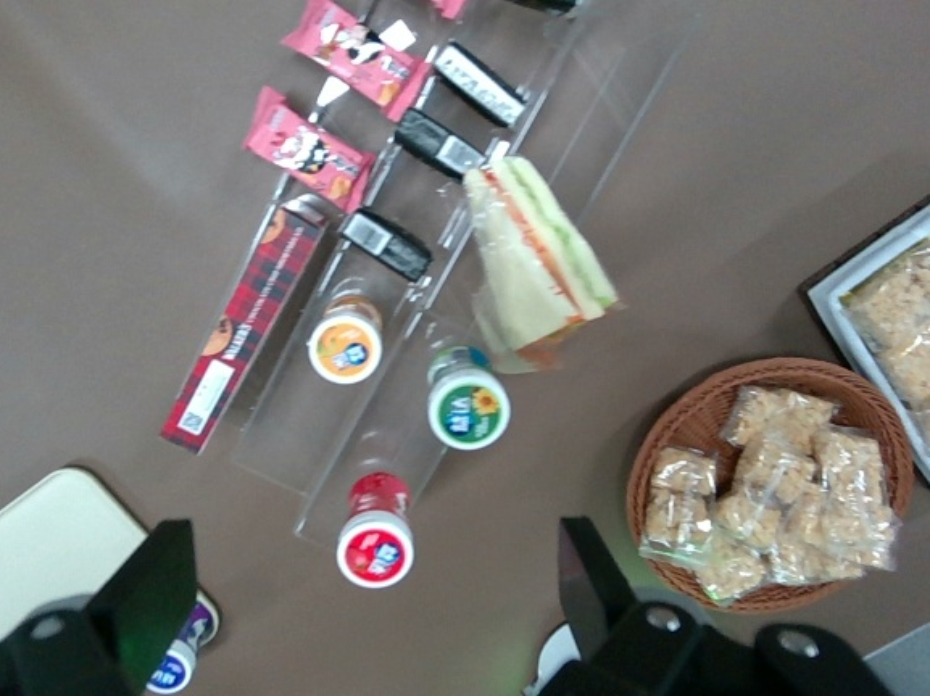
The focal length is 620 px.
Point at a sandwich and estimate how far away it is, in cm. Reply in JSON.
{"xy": [543, 261], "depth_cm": 40.9}
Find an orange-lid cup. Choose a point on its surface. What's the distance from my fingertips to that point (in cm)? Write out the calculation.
Where the fingertips would meet: at (382, 523), depth ≈ 15.5 cm
Orange-lid cup: at (347, 345), depth ≈ 47.6 cm
Forward = object depth − fingertip depth = 47.6 − 15.5 = 32.1 cm
Right of the fingertips ≈ -4.7 cm
Down from the fingertips ≈ -2.6 cm
Distance = √(forward² + right² + down²) = √(32.1² + (-4.7)² + (-2.6)²) = 32.5 cm
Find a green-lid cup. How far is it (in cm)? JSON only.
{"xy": [466, 411], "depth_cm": 42.5}
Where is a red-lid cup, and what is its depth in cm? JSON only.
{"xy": [377, 542], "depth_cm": 44.8}
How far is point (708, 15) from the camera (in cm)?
58.4
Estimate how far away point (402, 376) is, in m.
0.652
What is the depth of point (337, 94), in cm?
59.2
